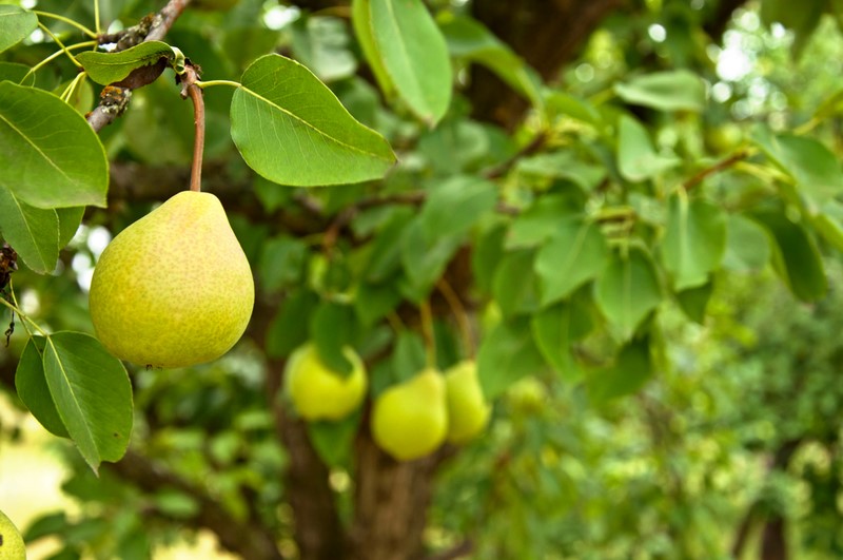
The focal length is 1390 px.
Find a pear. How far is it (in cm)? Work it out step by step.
Pixel: (173, 286)
Endpoints: (129, 360), (221, 206)
Span in the image = sqrt((221 - 129)^2 + (360 - 206)^2) = 179 px
True span ≈ 7.8 cm
Distance = focal length * true span / span in the image = 1390 * 7.8 / 179 = 60.6 cm
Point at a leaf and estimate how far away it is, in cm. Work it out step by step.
Pixel: (300, 129)
Endpoints: (237, 89), (378, 177)
Span in the image = sqrt((378 - 237)^2 + (177 - 89)^2) = 166 px
True span ≈ 7.6 cm
Distance = focal length * true span / span in the image = 1390 * 7.6 / 166 = 63.6 cm
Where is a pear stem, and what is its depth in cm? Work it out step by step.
Pixel: (197, 121)
Endpoints: (191, 64), (199, 191)
Span in the image = sqrt((199 - 191)^2 + (191 - 64)^2) = 127 px
True span ≈ 5.5 cm
Distance = focal length * true span / span in the image = 1390 * 5.5 / 127 = 60.2 cm
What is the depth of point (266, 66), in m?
0.632
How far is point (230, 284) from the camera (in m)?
0.609
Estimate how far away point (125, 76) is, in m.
0.614
